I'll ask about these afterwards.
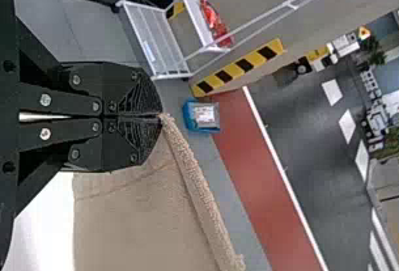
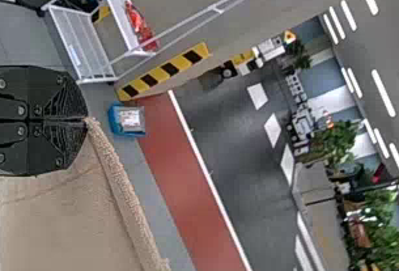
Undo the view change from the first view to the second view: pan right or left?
left
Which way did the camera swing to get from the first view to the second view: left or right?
right
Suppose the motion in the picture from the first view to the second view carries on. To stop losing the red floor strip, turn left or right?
left
